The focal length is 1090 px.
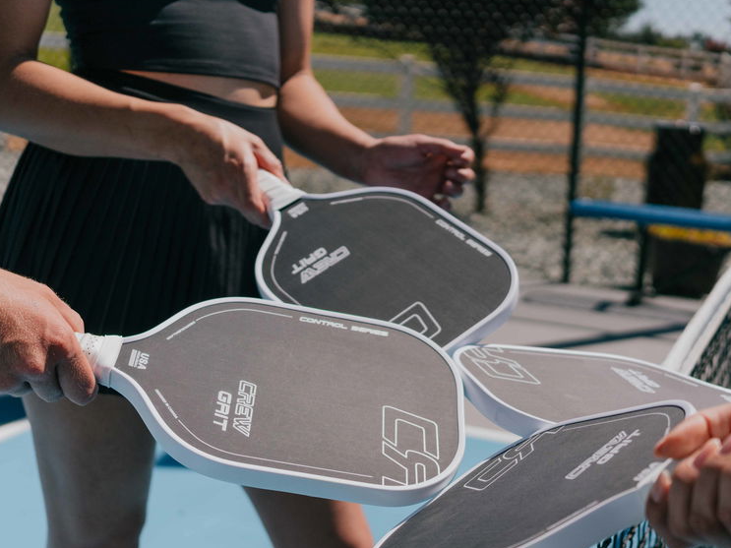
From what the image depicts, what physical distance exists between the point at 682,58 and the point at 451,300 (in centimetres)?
1029

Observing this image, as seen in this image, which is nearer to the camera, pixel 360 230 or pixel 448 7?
pixel 360 230

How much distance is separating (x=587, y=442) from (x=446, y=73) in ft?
26.6

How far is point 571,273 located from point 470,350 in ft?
19.3

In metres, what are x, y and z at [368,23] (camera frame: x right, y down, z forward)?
(0.03, -2.21, 9.70)

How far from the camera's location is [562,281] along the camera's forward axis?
6.96 metres

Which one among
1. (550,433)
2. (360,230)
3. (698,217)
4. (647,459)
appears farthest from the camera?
(698,217)

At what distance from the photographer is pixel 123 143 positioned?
5.14 feet

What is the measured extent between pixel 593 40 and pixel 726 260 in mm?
2637

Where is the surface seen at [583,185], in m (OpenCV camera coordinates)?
(2.12, -0.86, 10.48)

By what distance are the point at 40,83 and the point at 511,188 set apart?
29.5 ft

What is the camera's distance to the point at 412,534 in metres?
1.06

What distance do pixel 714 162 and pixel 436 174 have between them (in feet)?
28.6

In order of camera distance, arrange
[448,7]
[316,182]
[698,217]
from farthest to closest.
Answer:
[316,182], [448,7], [698,217]

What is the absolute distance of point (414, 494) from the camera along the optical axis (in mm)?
1078

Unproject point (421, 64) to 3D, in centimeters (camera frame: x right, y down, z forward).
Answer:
(55, -202, 1056)

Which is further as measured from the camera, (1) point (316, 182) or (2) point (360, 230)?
(1) point (316, 182)

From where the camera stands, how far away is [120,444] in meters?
1.69

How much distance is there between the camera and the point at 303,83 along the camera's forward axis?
204cm

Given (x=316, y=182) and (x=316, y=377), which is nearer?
(x=316, y=377)

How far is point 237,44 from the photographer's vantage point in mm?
1768

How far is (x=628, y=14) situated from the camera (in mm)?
8767

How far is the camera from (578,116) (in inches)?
265
